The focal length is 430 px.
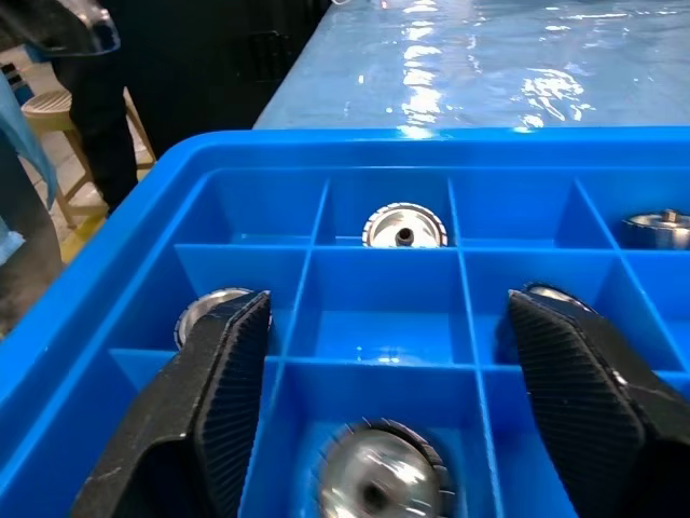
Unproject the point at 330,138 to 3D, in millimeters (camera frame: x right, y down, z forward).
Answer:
(-4, -52, 183)

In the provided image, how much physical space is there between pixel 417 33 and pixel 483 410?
507 millimetres

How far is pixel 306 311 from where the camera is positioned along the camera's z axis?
15.5 cm

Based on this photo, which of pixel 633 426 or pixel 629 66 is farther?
pixel 629 66

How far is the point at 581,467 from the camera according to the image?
0.236ft

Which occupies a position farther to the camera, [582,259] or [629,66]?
[629,66]

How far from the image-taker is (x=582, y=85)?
1.172 ft

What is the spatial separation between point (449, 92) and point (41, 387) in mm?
355

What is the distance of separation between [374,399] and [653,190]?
150 millimetres

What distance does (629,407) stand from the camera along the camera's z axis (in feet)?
0.206

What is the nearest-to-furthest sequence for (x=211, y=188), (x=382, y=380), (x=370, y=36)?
(x=382, y=380), (x=211, y=188), (x=370, y=36)

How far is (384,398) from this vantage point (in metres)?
0.131

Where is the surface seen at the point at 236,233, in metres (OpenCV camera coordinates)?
(-0.051, -0.013, 0.210)

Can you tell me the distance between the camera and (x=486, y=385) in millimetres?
122

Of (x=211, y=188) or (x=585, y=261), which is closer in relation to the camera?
(x=585, y=261)

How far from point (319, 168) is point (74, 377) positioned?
0.121 metres

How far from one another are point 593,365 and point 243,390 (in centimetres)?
6.0

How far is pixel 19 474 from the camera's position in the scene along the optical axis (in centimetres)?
9.8

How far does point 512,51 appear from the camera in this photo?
43.3cm

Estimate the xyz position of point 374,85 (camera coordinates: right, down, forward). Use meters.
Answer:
(0.033, -0.159, 0.387)

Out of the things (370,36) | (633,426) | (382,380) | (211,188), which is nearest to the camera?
(633,426)

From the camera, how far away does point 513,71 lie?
39.0 cm

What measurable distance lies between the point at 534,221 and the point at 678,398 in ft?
0.454
